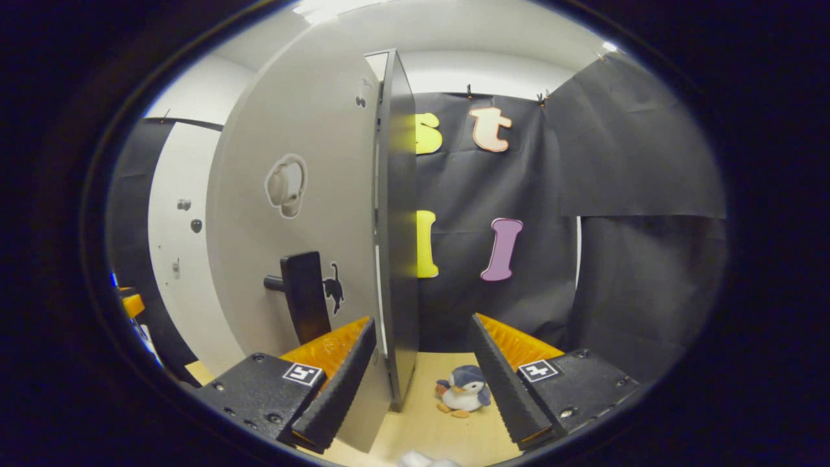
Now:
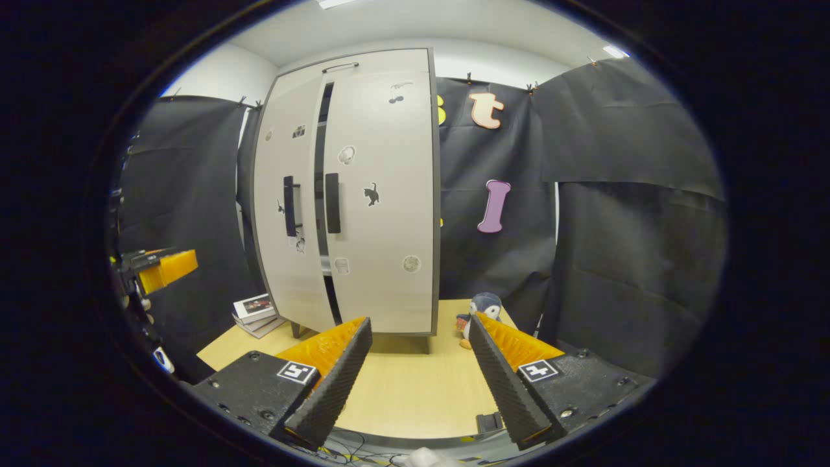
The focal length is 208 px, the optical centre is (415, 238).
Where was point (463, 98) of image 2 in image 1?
[463, 116]
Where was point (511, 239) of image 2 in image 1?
[522, 286]
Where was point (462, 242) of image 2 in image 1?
[461, 294]
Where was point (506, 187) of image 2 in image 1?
[517, 226]
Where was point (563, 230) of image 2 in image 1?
[585, 273]
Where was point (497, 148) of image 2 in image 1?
[506, 176]
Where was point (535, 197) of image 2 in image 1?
[552, 235]
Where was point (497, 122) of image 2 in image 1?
[504, 143]
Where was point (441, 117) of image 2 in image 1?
[436, 139]
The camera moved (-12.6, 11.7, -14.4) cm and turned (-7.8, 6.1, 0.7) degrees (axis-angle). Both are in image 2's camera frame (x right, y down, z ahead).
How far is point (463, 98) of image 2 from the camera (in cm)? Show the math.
In image 1: (463, 116)
Lens distortion: too large to triangulate
Depth by eye ~ 84.8 cm
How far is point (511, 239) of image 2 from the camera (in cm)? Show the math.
In image 1: (522, 286)
Lens distortion: too large to triangulate
Depth by eye ~ 101.3 cm
